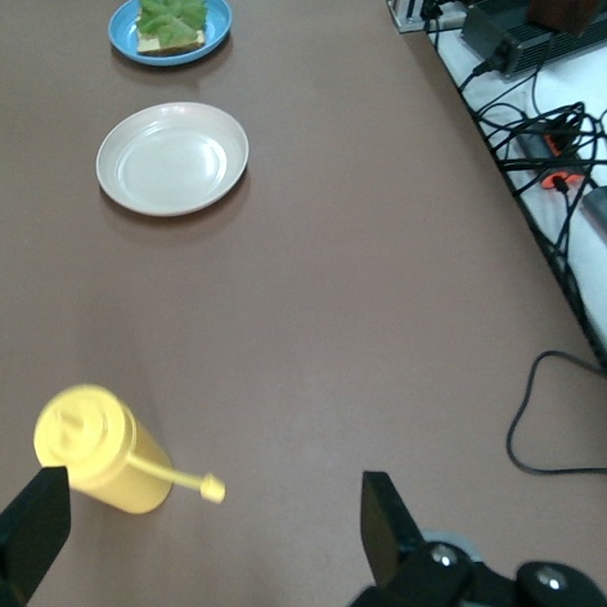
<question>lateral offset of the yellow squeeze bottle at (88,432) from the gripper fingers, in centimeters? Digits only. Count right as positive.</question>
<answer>-9.5</answer>
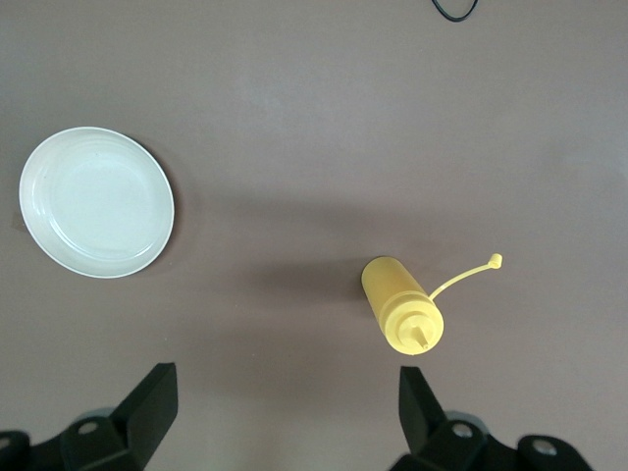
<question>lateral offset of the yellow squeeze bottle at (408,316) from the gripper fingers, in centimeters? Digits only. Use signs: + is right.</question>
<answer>10.6</answer>
